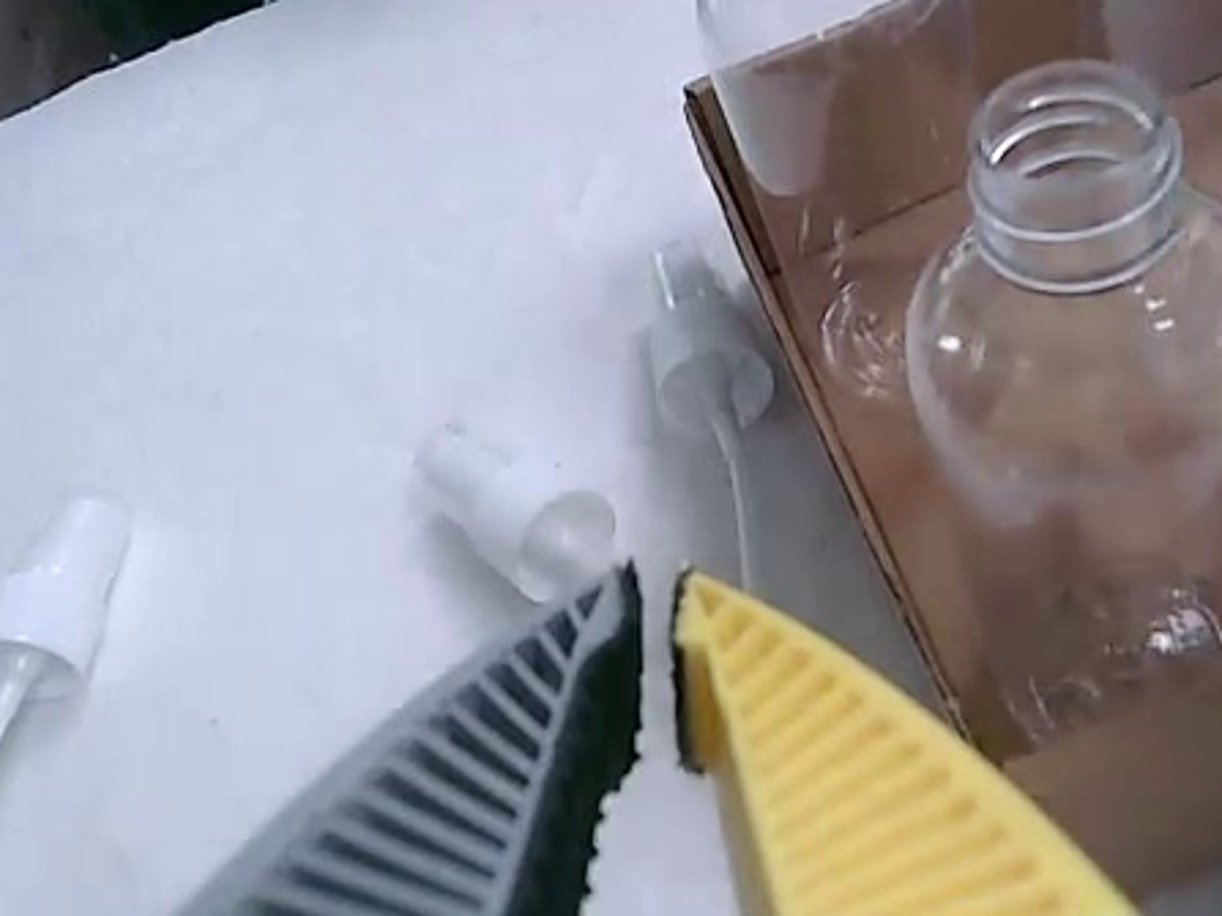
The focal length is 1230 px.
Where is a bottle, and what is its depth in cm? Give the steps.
Position in the image: (835, 28)
Edges: (731, 127), (970, 49)
Size in the image = √((970 - 731)² + (127 - 49)²) = 251 px
Real size ≈ 4.1 cm
Depth = focal length · real size / size in the image = 1230 · 4.1 / 251 = 20.1 cm
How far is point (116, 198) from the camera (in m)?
0.364
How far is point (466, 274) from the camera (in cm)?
29.7
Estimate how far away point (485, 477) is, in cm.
23.7
